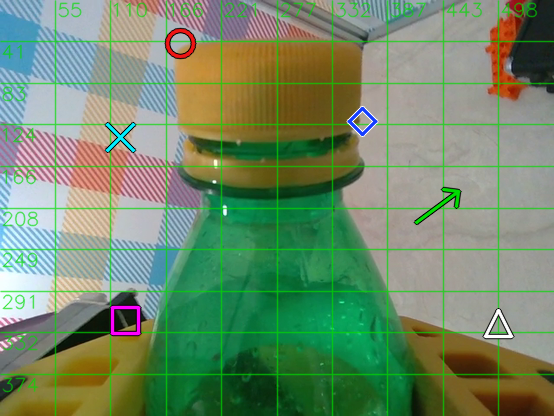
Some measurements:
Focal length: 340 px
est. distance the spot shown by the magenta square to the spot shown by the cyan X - 576 mm
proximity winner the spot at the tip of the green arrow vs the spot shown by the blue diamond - The spot at the tip of the green arrow
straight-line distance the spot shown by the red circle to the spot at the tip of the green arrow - 561 mm
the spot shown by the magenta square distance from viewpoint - 145 mm
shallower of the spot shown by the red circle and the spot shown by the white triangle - The spot shown by the white triangle
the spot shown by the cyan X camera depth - 642 mm
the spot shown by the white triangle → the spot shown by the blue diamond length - 448 mm
